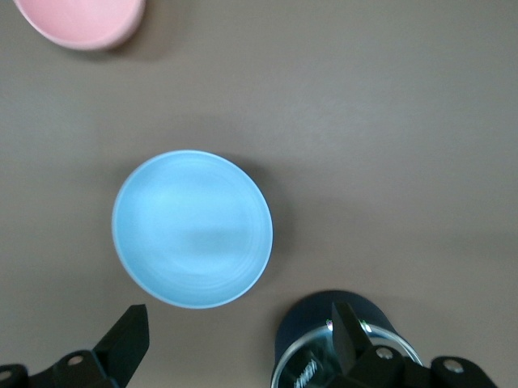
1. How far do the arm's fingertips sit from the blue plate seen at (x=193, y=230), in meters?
Approximately 0.253 meters.
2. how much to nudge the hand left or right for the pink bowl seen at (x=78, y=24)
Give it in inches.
7.8 inches left.
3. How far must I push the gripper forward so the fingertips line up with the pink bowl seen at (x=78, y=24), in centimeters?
Approximately 22.4 centimeters.
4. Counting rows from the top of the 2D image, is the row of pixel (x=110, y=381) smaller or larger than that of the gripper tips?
Larger.
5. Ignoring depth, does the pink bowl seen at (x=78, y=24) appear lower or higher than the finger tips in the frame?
Higher.
